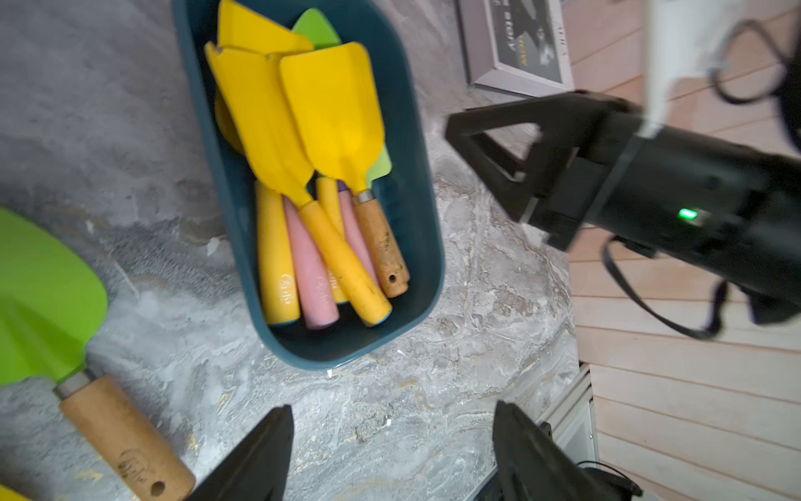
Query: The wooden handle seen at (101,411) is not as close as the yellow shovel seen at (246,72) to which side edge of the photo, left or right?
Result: Right
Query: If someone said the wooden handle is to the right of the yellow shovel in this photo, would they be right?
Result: No
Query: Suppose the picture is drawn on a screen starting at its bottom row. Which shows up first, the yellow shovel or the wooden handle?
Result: The wooden handle
